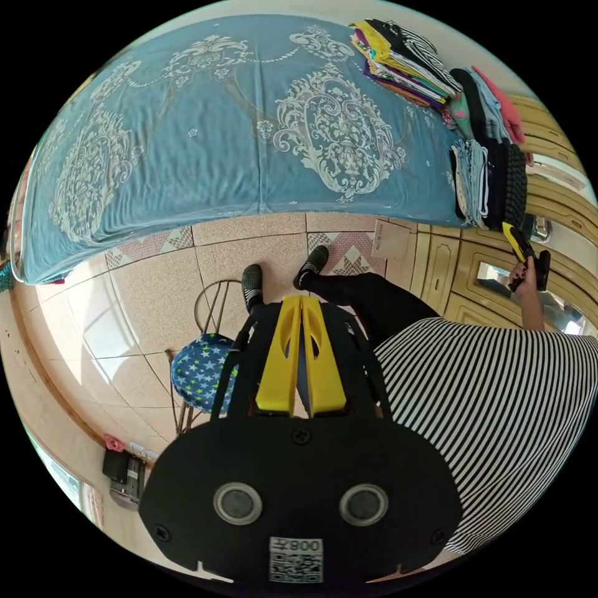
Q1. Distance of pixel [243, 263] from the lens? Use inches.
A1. ~39.7 in.

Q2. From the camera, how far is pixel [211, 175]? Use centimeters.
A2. ~33.2 cm.

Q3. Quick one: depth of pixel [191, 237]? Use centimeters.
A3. ~83.6 cm.

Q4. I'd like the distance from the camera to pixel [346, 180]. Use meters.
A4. ~0.445 m.

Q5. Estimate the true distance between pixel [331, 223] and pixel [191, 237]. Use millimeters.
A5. ~859 mm.

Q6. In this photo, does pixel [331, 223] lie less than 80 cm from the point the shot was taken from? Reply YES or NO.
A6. NO.

